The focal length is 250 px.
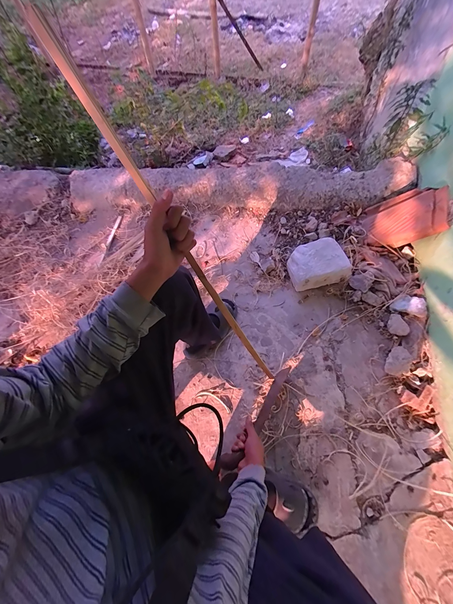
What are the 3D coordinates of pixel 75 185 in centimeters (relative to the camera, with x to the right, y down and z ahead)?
(-88.2, -68.1, 143.6)

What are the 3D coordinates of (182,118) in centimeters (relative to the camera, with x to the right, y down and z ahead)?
(-28.6, -118.5, 158.1)

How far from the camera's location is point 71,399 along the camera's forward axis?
394 mm

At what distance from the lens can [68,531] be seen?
32.2 centimetres

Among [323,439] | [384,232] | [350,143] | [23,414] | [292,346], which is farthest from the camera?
[350,143]

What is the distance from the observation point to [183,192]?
1.338 metres

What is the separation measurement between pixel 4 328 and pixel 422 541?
164.1cm

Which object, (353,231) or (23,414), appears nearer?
(23,414)

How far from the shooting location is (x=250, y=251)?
3.943 feet

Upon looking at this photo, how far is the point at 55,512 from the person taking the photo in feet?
1.086

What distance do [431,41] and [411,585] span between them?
2.302m

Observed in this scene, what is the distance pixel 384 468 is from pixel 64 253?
1.588 metres

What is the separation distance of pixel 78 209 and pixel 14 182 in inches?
17.14

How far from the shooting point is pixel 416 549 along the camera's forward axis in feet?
2.176

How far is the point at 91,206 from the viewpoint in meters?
1.401

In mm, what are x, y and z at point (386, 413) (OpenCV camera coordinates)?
(552, 386, 849)

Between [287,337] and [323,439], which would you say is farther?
[287,337]

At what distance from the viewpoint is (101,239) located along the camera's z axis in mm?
1301

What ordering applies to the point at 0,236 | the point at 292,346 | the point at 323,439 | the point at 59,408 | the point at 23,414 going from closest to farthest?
1. the point at 23,414
2. the point at 59,408
3. the point at 323,439
4. the point at 292,346
5. the point at 0,236

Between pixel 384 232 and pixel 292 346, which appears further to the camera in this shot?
pixel 384 232

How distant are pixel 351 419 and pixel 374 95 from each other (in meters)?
2.520

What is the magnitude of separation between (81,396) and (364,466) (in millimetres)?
833

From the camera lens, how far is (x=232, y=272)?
3.776 ft
